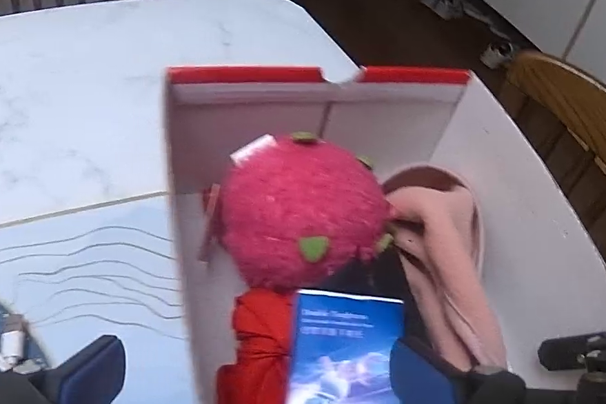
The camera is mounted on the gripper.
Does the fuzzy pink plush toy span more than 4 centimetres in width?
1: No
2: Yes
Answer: 2
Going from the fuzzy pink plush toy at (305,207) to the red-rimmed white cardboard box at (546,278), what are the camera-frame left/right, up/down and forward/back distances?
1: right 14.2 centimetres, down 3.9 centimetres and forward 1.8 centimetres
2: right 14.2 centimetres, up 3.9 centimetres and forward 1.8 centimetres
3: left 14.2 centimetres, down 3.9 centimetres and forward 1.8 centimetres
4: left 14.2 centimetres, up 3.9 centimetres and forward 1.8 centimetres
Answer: 1
